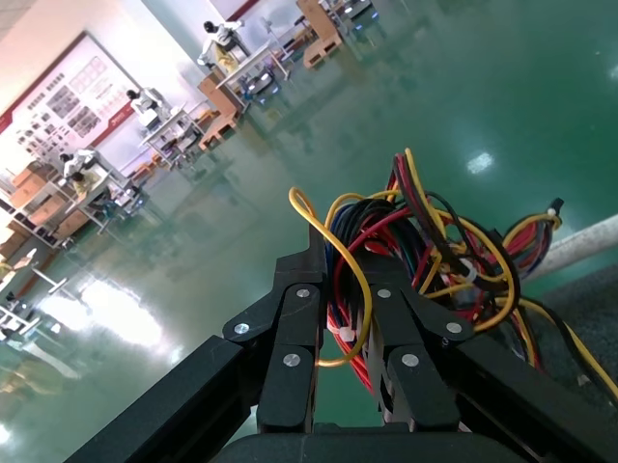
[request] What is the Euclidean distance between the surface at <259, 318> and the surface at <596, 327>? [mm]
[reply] 445 millimeters
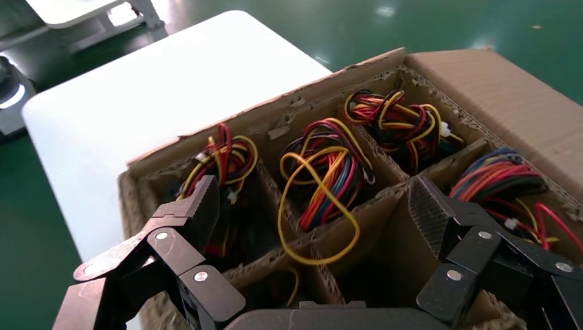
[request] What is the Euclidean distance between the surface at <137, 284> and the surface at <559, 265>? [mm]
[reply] 128 millimeters
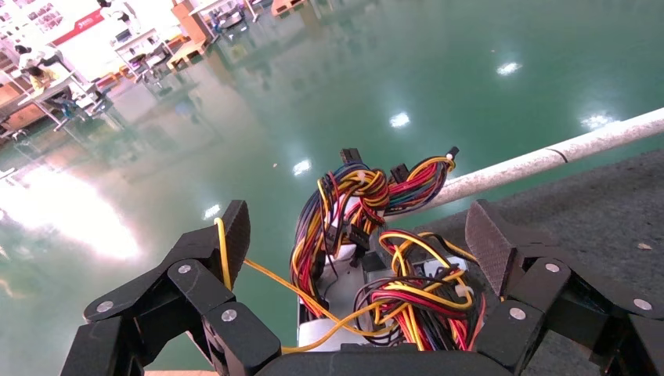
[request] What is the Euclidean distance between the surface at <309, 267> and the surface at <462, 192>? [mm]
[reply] 256 millimeters
